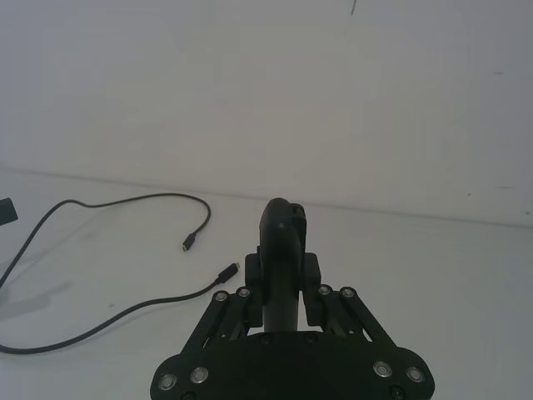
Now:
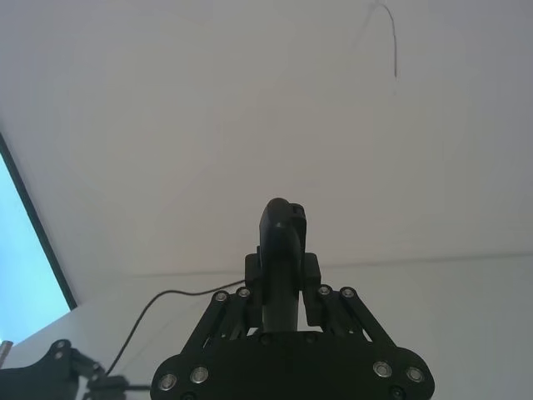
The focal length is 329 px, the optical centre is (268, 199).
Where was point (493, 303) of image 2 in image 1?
[380, 245]
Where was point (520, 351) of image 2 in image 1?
[392, 284]
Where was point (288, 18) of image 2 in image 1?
out of view
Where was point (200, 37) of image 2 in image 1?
out of view
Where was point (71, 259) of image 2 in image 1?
out of view
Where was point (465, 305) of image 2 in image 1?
[358, 243]
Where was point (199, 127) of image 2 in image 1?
[125, 0]
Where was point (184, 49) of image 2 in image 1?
out of view
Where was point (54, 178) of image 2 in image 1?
out of view
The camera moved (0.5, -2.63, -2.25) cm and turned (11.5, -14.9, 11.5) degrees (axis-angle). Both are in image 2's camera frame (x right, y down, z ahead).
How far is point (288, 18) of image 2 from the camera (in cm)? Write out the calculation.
Match in image 1: out of view, so can't triangulate
Depth by eye ≈ 51.1 cm
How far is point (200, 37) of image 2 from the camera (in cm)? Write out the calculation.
Match in image 1: out of view, so can't triangulate
Depth by eye ≈ 58.0 cm
